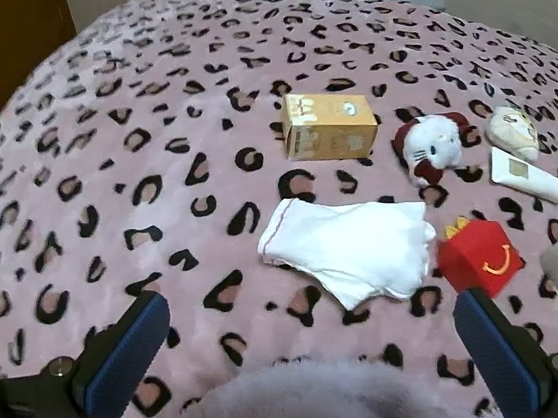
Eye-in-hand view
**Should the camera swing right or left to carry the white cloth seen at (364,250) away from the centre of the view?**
left

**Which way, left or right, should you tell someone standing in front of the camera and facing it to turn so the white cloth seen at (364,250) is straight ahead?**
left

